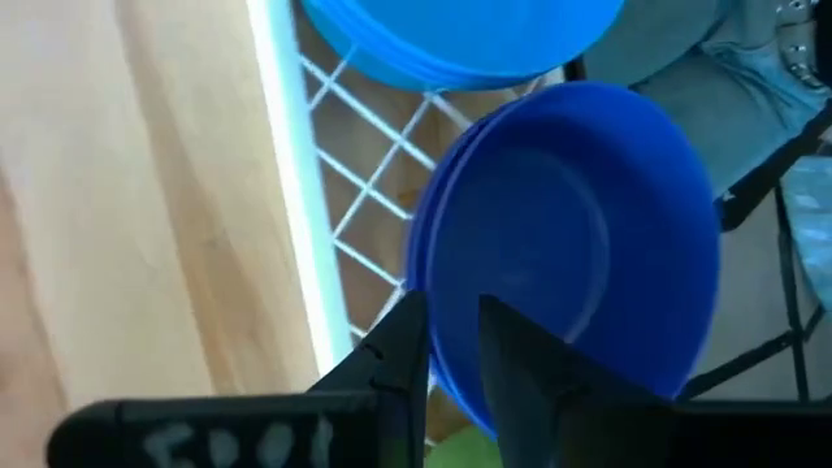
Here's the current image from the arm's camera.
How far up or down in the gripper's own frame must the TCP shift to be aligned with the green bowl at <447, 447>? down: 9 centimetres
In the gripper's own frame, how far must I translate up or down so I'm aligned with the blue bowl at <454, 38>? up: 7 centimetres
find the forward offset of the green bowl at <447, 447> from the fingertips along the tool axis 4 centimetres
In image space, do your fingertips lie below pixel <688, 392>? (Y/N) N
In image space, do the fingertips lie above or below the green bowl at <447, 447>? above
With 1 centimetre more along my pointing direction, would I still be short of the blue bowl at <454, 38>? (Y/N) Y
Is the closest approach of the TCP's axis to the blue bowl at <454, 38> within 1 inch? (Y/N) N
